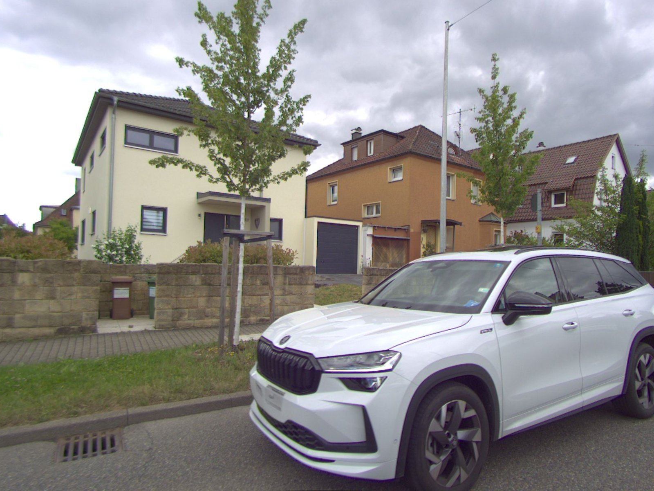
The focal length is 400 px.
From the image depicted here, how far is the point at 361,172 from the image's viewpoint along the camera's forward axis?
24.6 meters

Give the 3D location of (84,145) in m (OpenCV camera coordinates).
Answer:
(-12.35, -4.90, 20.53)

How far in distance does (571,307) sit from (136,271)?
9.06 m

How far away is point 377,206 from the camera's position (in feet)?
78.3

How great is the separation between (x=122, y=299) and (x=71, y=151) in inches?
701

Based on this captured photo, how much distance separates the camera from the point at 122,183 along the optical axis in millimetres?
14948

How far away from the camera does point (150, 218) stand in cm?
1572

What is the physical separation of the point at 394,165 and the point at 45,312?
1949 cm

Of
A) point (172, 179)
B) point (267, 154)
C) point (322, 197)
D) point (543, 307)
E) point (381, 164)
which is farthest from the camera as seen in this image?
point (322, 197)

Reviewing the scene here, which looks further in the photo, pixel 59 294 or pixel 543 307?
pixel 59 294

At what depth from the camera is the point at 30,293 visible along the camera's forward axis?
22.8 ft

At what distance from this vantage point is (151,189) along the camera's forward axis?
15.5 m

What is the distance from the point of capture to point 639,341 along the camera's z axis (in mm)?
4062

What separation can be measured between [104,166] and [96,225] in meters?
2.39

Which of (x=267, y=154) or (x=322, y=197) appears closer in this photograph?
(x=267, y=154)

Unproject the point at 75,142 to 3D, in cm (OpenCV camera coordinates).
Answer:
(-1290, -505, 2062)

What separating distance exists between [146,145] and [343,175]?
13122mm

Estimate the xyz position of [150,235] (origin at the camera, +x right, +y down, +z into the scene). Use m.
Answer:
(-6.81, -0.38, 15.47)

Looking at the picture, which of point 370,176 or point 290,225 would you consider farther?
point 370,176

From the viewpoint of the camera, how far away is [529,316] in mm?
3128

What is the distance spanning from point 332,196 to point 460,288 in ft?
74.7

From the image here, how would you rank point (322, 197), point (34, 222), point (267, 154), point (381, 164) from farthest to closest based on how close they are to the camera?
point (34, 222), point (322, 197), point (381, 164), point (267, 154)

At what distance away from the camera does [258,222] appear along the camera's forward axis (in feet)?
55.5
